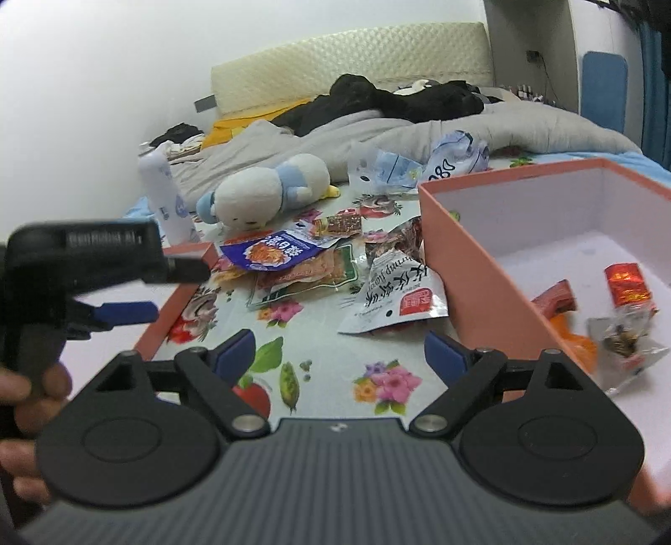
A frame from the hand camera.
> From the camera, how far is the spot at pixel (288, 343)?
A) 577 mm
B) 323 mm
B)
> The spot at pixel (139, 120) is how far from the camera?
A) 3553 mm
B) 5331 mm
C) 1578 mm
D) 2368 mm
C)
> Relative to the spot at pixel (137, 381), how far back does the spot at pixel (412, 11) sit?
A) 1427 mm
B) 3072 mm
A)
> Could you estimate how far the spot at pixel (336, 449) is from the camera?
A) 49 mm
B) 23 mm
A)
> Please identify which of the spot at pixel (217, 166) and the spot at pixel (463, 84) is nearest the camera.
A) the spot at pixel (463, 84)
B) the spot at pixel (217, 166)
B)
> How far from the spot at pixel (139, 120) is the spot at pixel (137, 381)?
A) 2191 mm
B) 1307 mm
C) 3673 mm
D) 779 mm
A)
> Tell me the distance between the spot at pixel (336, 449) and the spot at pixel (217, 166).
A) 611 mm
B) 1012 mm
B)
